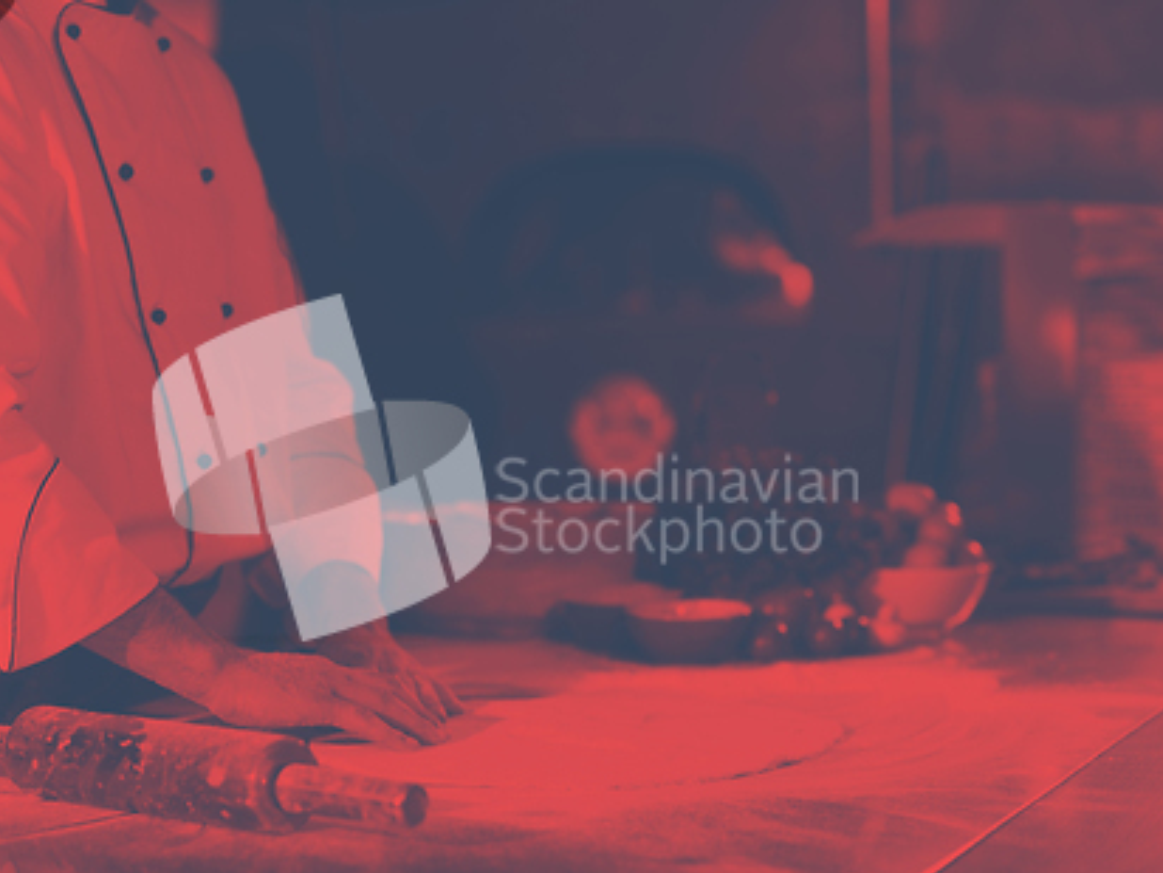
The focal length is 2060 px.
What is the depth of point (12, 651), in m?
1.555
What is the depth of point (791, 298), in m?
3.073
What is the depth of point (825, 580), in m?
2.255
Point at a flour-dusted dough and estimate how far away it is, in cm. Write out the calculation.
Position in the image: (605, 738)
Endpoints: (317, 755), (836, 721)
Size in the image = sqrt((836 - 317)^2 + (755 - 721)^2) = 520 px
Actual size ≈ 42.9 cm
Depth = focal length * actual size / size in the image = 2060 * 42.9 / 520 = 169.9 cm
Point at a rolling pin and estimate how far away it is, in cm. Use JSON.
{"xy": [173, 769], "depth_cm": 144.9}
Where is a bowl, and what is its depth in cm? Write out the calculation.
Position in the image: (930, 594)
Endpoints: (868, 594), (986, 589)
Size in the image = sqrt((986 - 868)^2 + (594 - 589)^2) = 118 px
Actual size ≈ 13.0 cm
Depth = focal length * actual size / size in the image = 2060 * 13.0 / 118 = 226.9 cm
